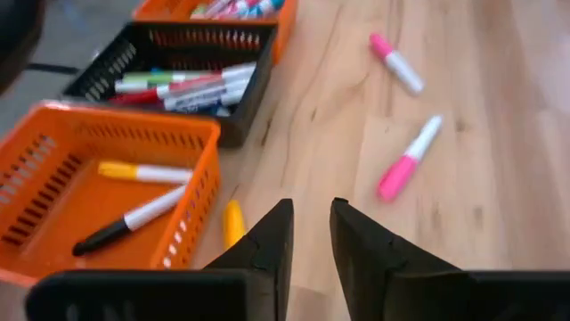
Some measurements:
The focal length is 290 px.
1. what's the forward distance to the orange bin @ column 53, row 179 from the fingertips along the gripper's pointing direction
11.0 cm
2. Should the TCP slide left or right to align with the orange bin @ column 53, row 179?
left
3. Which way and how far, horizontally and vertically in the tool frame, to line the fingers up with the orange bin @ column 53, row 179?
19.4 cm left, 3.4 cm down
